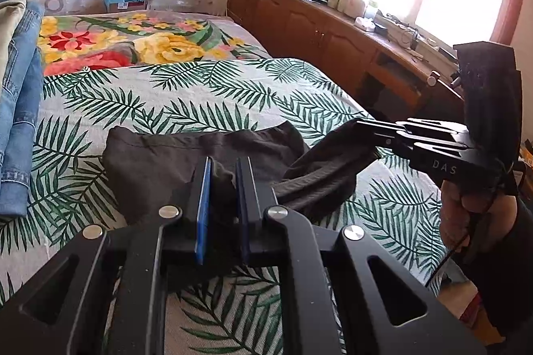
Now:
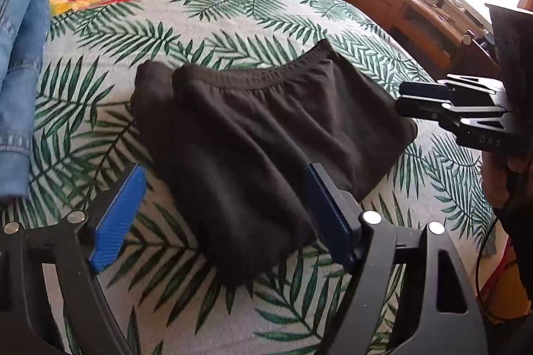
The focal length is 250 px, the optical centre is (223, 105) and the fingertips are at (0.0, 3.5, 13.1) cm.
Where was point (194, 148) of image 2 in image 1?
[148, 191]
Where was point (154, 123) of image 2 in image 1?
[118, 173]
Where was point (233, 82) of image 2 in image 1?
[181, 143]
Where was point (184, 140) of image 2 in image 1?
[140, 185]
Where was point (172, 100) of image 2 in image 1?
[133, 156]
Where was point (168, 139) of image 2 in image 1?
[126, 185]
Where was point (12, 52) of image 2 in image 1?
[15, 109]
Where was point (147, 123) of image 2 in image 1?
[113, 173]
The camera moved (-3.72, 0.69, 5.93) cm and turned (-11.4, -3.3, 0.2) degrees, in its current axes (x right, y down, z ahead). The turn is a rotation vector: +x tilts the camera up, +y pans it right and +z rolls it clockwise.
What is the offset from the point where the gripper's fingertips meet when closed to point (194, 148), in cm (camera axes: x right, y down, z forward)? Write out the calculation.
Match in image 1: (148, 191)
Lens distortion: too large to triangulate
Depth by eye ≈ 13.6 cm
Right of the camera = (x - centre x) * depth / focal length = (194 - 223) * 13.6 / 250 = -1.6 cm
Down from the camera = (y - centre y) * depth / focal length = (148 - 105) * 13.6 / 250 = 2.3 cm
Offset = (right, down, depth) - fingertips = (-1.6, 2.3, 13.6) - (0.0, 3.5, 13.1) = (-1.6, -1.2, 0.5) cm
If I closed now, would that point be between the fingertips? maybe
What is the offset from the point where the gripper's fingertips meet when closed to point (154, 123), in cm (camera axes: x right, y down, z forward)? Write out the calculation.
Match in image 1: (118, 173)
Lens distortion: too large to triangulate
Depth by eye ≈ 15.4 cm
Right of the camera = (x - centre x) * depth / focal length = (154 - 223) * 15.4 / 250 = -4.3 cm
Down from the camera = (y - centre y) * depth / focal length = (123 - 105) * 15.4 / 250 = 1.1 cm
Offset = (right, down, depth) - fingertips = (-4.3, 1.1, 15.4) - (0.0, 3.5, 13.1) = (-4.3, -2.4, 2.3) cm
If I closed now, would that point be between the fingertips? no
